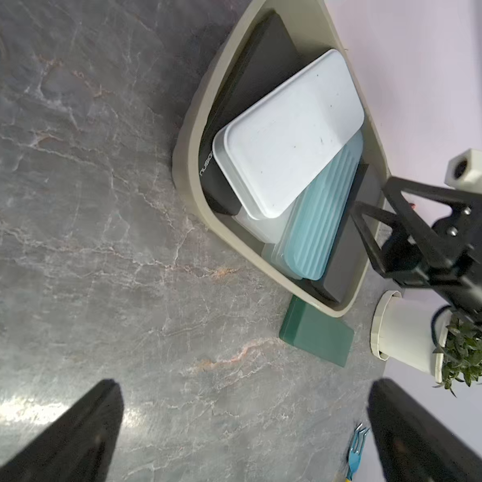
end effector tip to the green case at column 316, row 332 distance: 354mm.
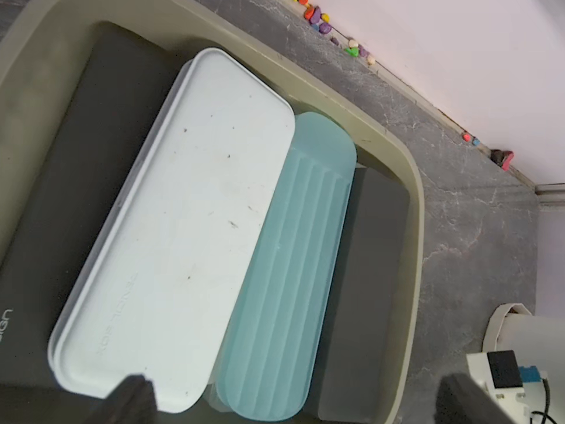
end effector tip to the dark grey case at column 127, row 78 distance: 216mm.
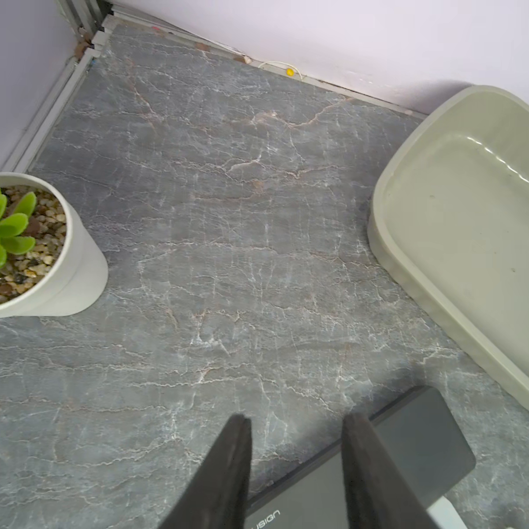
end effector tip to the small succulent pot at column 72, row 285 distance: 204mm.
